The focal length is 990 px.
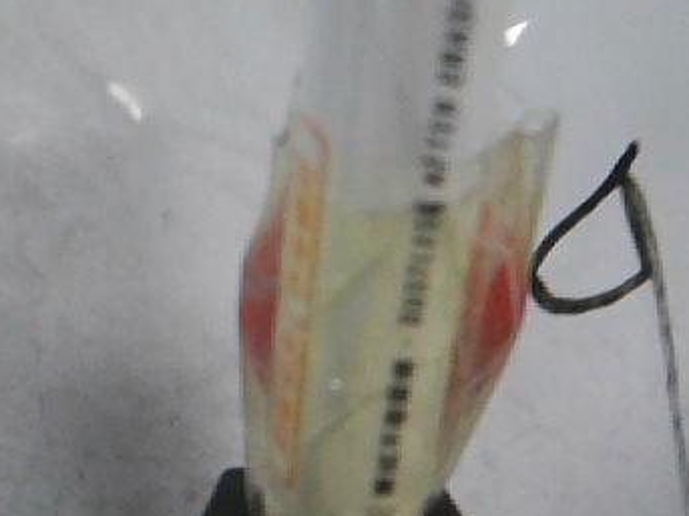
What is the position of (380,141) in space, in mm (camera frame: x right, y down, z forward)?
(3, -10, 85)

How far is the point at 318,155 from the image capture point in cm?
9.0

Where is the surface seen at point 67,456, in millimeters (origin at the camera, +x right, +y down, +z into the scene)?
(-42, 30, 149)

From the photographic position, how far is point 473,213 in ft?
0.293

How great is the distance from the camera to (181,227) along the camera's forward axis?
0.156 meters

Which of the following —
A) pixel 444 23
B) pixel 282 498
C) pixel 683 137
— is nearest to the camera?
pixel 444 23

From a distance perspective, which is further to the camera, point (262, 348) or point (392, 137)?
point (262, 348)

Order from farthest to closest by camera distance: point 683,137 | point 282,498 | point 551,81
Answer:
point 683,137
point 551,81
point 282,498

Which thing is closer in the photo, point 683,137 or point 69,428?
point 69,428

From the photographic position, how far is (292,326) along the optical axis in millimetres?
97

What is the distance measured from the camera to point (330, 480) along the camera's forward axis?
9.7 cm

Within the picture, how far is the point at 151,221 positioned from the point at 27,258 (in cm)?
2.0

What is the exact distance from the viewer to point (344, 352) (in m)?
0.093

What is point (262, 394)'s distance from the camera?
107 mm

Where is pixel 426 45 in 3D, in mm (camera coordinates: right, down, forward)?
(7, -18, 82)

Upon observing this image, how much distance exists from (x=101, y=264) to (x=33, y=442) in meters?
0.028

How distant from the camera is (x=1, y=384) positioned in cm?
14.3

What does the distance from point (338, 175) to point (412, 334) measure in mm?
16

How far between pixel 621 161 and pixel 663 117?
16 mm

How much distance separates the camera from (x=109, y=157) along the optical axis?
0.486 feet

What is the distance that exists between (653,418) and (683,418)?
1.0cm
